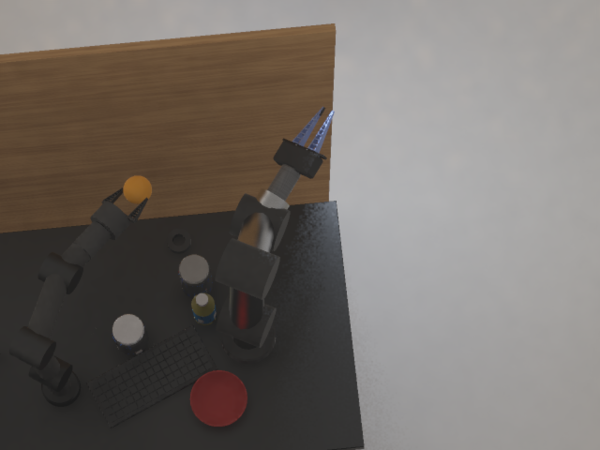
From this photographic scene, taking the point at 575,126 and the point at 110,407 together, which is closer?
the point at 110,407

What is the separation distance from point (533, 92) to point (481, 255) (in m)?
0.555

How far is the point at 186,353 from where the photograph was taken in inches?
161.64

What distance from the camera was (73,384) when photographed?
406.4cm

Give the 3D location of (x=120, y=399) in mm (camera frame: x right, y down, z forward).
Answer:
(-442, 431, 4070)

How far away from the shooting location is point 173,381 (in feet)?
13.400

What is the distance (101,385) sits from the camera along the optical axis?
4084 mm

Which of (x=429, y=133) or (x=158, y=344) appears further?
(x=429, y=133)

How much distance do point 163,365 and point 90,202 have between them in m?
0.754

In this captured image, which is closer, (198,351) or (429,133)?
(198,351)

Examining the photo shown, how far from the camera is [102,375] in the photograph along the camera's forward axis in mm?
4092

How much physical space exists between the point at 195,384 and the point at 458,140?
4.551ft

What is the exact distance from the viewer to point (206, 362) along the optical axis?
4102 mm

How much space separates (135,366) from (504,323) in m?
1.266

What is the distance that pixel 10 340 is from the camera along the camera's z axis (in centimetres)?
413.5

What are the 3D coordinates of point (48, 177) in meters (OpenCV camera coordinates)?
(-0.678, -0.127, 4.451)

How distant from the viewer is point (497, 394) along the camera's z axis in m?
4.792
